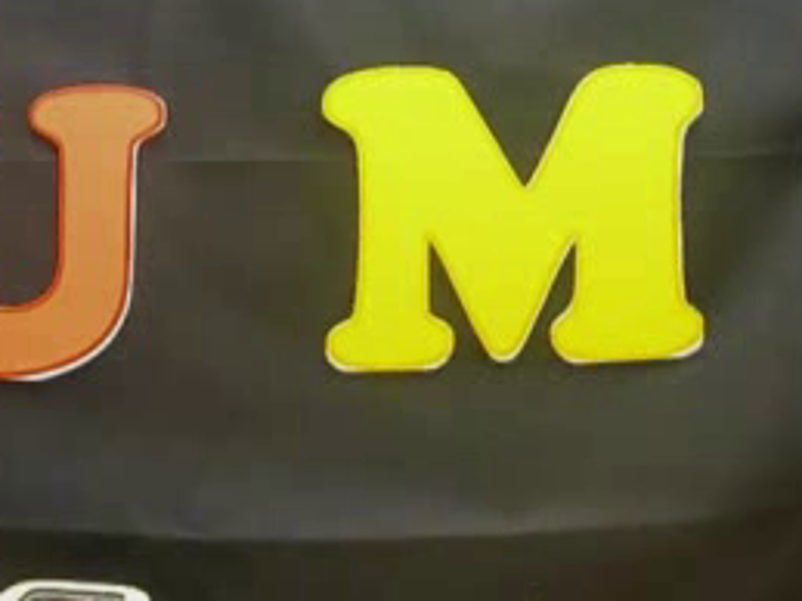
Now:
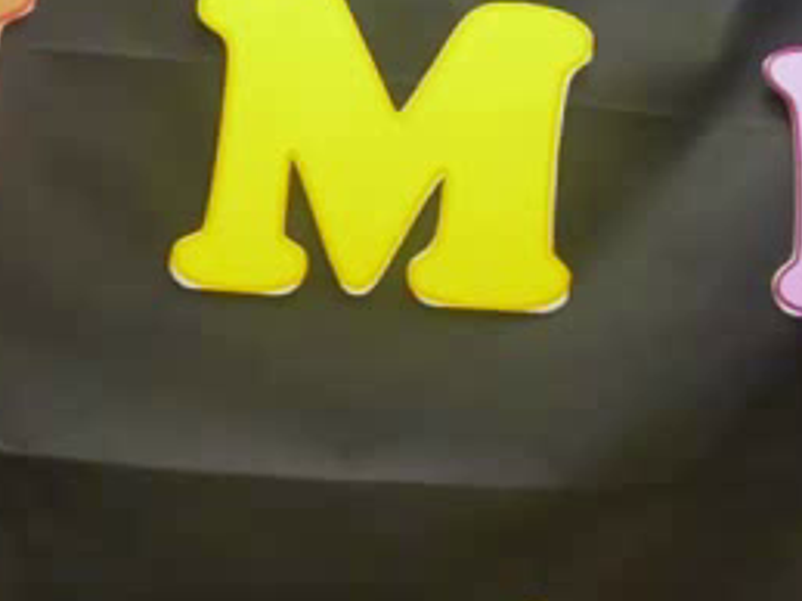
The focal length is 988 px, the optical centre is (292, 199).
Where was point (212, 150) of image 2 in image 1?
[353, 240]
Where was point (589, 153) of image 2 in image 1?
[711, 200]
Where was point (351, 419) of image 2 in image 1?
[510, 476]
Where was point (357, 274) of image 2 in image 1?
[503, 341]
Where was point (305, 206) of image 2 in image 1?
[446, 283]
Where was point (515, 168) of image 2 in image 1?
[642, 225]
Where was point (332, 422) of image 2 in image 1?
[493, 481]
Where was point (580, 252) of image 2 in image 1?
[711, 296]
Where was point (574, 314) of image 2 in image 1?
[712, 354]
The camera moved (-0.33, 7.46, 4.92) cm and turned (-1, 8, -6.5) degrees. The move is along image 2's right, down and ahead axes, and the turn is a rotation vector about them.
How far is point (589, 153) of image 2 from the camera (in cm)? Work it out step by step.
Same point in image 1: (711, 200)
Lens distortion: too large to triangulate
Estimated depth: about 90.5 cm
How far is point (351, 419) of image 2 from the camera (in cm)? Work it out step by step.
Same point in image 1: (510, 476)
Lens distortion: too large to triangulate
Estimated depth: about 85.2 cm
